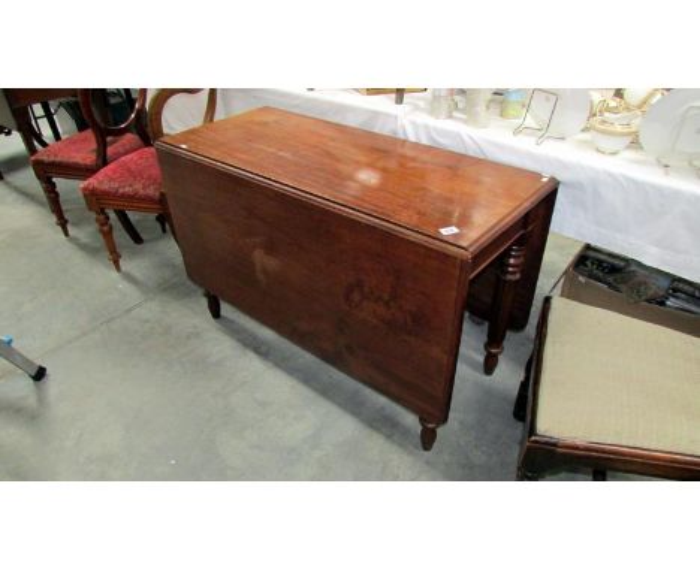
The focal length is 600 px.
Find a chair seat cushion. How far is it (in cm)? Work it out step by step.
Pixel: (86, 150)
Edge pixels: (32, 157), (142, 142)
Apparent size = √((142 - 32)² + (157 - 142)²) = 111 px
True size ≈ 40.2 cm
Distance = focal length × true size / apparent size = 600 × 40.2 / 111 = 217.3 cm
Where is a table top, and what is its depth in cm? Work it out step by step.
Pixel: (371, 174)
Edge pixels: (165, 138), (527, 210)
Apparent size = √((527 - 165)² + (210 - 138)²) = 369 px
True size ≈ 88.5 cm
Distance = focal length × true size / apparent size = 600 × 88.5 / 369 = 143.9 cm
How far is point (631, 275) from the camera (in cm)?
170.8
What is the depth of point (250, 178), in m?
1.437
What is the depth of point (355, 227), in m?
1.305
